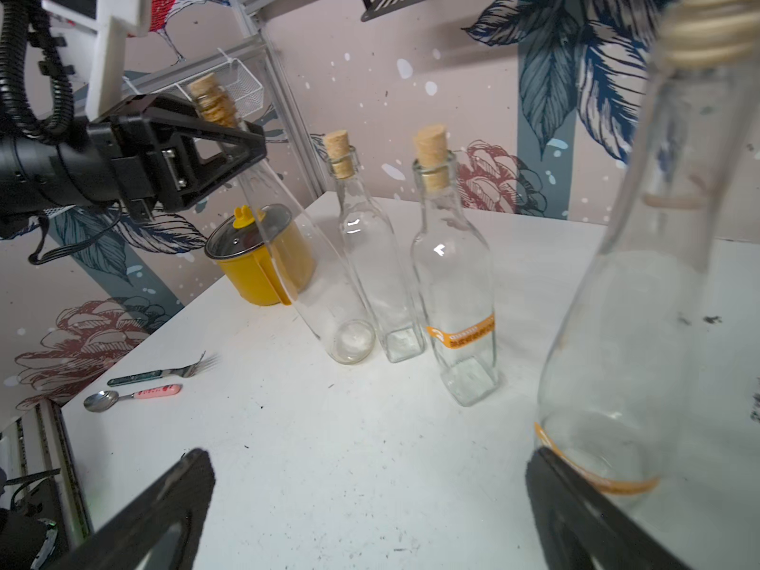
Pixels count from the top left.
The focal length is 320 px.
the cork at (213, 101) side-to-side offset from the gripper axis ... left by 11.9 centimeters
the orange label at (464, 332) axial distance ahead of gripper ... 17.4 centimeters
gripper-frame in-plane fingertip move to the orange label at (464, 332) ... right by 8.2 centimeters; down by 7.7 centimeters
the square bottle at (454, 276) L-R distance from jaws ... right by 6.4 centimeters
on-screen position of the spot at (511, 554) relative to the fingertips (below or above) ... below
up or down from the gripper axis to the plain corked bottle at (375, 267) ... down
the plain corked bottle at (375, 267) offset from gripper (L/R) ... right by 0.3 centimeters
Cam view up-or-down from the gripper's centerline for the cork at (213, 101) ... up
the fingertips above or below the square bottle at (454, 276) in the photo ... below
